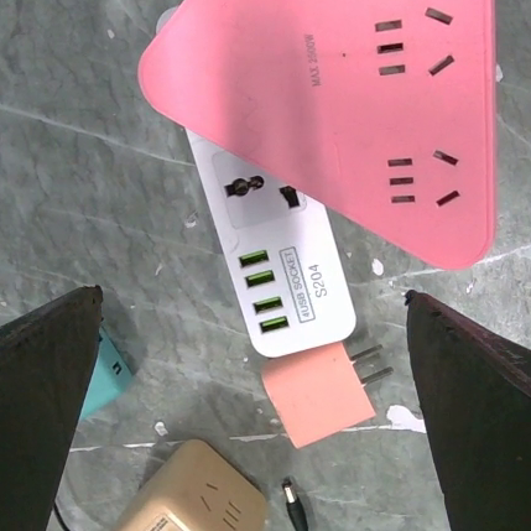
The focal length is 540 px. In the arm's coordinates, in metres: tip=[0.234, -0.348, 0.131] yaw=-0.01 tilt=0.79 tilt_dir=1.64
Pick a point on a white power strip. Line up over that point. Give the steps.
White power strip: pixel (272, 222)
Spot straight below the gripper: (275, 257)
Gap right in the image ~ -0.001 m
Gap up in the image ~ 0.016 m
Image right, in the arm's axes = (cos(yaw), sin(yaw)) = (cos(-0.01), sin(-0.01)) = (1.000, -0.010)
Image up, in the arm's axes = (-sin(yaw), cos(yaw)) = (0.010, 1.000)
Move = gap right * image right + gap up * image up = -0.001 * (1.000, -0.010) + 0.016 * (0.010, 1.000) = (-0.001, 0.016) m
Goal = tip + move = (0.234, -0.348) + (-0.001, 0.016) = (0.233, -0.332) m
Length of the move = sqrt((-0.001)**2 + 0.016**2) = 0.016 m
Already lined up (within 0.02 m)? 0.016 < 0.02, so yes
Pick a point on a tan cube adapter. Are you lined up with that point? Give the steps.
Tan cube adapter: pixel (196, 496)
Spot straight below the gripper: (275, 257)
Gap right in the image ~ -0.033 m
Gap up in the image ~ -0.107 m
Image right, in the arm's axes = (cos(yaw), sin(yaw)) = (cos(-0.01), sin(-0.01)) = (1.000, -0.010)
Image up, in the arm's axes = (-sin(yaw), cos(yaw)) = (0.010, 1.000)
Move = gap right * image right + gap up * image up = -0.033 * (1.000, -0.010) + (-0.107) * (0.010, 1.000) = (-0.034, -0.107) m
Goal = tip + move = (0.234, -0.348) + (-0.034, -0.107) = (0.200, -0.455) m
Length of the move = sqrt((-0.034)**2 + (-0.107)**2) = 0.112 m
Lined up (within 0.02 m)? 0.112 >= 0.02, so no
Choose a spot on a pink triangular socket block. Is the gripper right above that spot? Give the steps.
Pink triangular socket block: pixel (316, 61)
Spot straight below the gripper: (275, 257)
Gap right in the image ~ 0.017 m
Gap up in the image ~ 0.069 m
Image right, in the arm's axes = (cos(yaw), sin(yaw)) = (cos(-0.01), sin(-0.01)) = (1.000, -0.010)
Image up, in the arm's axes = (-sin(yaw), cos(yaw)) = (0.010, 1.000)
Move = gap right * image right + gap up * image up = 0.017 * (1.000, -0.010) + 0.069 * (0.010, 1.000) = (0.018, 0.069) m
Goal = tip + move = (0.234, -0.348) + (0.018, 0.069) = (0.252, -0.279) m
Length of the move = sqrt(0.018**2 + 0.069**2) = 0.071 m
Lined up (within 0.02 m)? 0.071 >= 0.02, so no
